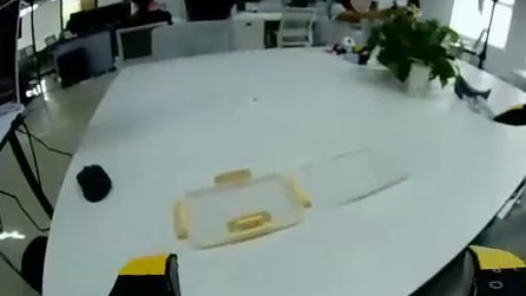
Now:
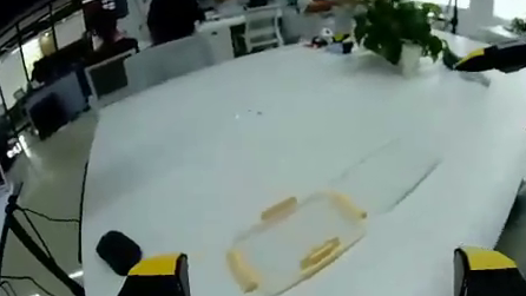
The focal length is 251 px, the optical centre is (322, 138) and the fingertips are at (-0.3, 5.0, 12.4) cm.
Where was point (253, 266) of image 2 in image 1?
[191, 219]
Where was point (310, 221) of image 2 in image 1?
[260, 196]
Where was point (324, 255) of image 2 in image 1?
[254, 225]
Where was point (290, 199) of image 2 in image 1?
[243, 171]
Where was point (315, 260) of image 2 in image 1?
[243, 226]
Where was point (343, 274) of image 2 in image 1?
[273, 248]
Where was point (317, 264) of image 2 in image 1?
[246, 232]
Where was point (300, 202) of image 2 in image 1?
[255, 177]
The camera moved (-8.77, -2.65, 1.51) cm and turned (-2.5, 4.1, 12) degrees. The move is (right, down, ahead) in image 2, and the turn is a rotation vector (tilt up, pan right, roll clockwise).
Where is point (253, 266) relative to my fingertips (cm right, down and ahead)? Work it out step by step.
In image 1: (191, 219)
Lens distortion: too large to triangulate
Depth ≈ 29.0 cm
Right of the camera ≈ -9.1 cm
Down from the camera ≈ 16.8 cm
From the fingertips = (right, down, depth) - fingertips = (-9.1, 16.8, 29.0) - (-0.3, 5.0, 12.4) = (-8.8, 11.8, 16.6) cm
Between the fingers? no
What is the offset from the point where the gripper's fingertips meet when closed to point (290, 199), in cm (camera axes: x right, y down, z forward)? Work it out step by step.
In image 1: (243, 171)
Lens distortion: small
Without the rotation = (243, 171) rotated by (2.5, -4.1, -12) degrees = (231, 179)
Parallax in x = 231 - 290 = -59 px
Pixels from centre = 231 - 322 = -91 px
Depth = (focal length * move right - pixels from centre * move ahead) / parallax = (251 * (-8.77) - (-91) * 1.51) / (-59) = (-2201.27 - (-137.41)) / (-59) = -2063.86 / (-59) = 35.0 cm
Right of the camera ≈ -4.6 cm
Down from the camera ≈ 8.8 cm
From the fingertips = (right, down, depth) - fingertips = (-4.6, 8.8, 35.0) - (-0.3, 5.0, 12.4) = (-4.3, 3.8, 22.6) cm
Between the fingers? no
